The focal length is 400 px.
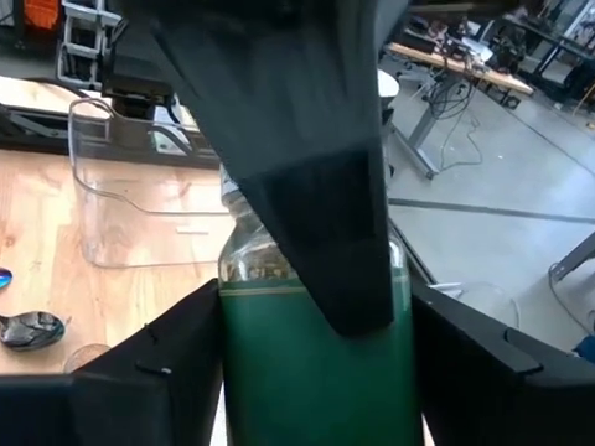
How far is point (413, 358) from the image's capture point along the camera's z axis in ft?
0.283

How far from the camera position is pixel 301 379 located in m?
0.078

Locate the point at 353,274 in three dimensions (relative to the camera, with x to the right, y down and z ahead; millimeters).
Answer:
(10, 9, 72)

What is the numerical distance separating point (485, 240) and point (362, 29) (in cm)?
270.3

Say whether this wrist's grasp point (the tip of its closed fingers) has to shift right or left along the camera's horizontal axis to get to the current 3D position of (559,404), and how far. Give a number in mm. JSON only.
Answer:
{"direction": "right", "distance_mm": 31}

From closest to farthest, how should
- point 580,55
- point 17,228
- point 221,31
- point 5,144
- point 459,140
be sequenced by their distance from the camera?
point 221,31 → point 17,228 → point 5,144 → point 459,140 → point 580,55

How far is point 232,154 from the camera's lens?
0.224ft

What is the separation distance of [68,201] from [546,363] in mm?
435

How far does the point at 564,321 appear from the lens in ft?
7.319

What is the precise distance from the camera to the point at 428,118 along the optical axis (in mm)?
3159

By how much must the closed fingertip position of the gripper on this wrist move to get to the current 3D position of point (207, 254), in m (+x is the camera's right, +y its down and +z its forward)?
(-0.100, 0.014, 0.314)

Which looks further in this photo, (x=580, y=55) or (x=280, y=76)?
(x=580, y=55)

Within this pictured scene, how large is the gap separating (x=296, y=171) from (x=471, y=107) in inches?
190.66

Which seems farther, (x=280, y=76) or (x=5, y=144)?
(x=5, y=144)

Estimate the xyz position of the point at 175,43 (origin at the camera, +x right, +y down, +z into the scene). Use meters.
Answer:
(-0.021, -0.030, 0.066)

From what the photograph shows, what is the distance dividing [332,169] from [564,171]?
4.631 meters

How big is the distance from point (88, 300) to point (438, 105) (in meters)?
3.221

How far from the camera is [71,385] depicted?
1.40 inches

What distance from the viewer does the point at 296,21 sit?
6.6 centimetres

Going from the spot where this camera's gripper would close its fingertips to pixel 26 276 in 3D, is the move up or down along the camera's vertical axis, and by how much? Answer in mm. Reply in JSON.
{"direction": "down", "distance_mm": 27}

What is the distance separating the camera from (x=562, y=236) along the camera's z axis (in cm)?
297.8

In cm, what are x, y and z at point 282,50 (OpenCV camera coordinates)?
(-0.3, -2.9, 6.7)

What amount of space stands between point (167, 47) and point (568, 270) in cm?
308.3

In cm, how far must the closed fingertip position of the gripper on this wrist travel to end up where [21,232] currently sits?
35.3

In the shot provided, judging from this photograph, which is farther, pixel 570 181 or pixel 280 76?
pixel 570 181

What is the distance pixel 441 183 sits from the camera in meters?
2.835

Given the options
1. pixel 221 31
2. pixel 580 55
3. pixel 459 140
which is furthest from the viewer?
pixel 580 55
